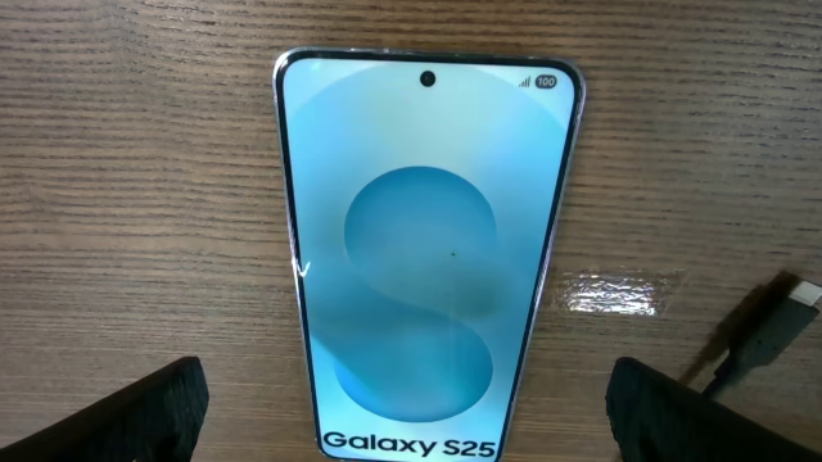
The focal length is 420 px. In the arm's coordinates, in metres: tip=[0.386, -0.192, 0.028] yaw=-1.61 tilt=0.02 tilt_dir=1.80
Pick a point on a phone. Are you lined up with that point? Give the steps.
Phone: at (427, 136)
Going straight down, the gripper lands at: (410, 301)
Gap right in the image ≈ 0.004 m
Gap up in the image ≈ 0.049 m
Image right, in the arm's axes = (cos(yaw), sin(yaw)) = (cos(-1.61), sin(-1.61)) = (-0.039, -0.999)
Image up, in the arm's axes = (-sin(yaw), cos(yaw)) = (0.999, -0.039)
Move = gap right × image right + gap up × image up = 0.004 × (-0.039, -0.999) + 0.049 × (0.999, -0.039) = (0.049, -0.006) m
New position = tip + move = (0.386, -0.192) + (0.049, -0.006) = (0.435, -0.198) m
Length of the move = √(0.049² + (-0.006)²) = 0.049 m
Lined up (within 0.02 m)? 0.049 ≥ 0.02, so no
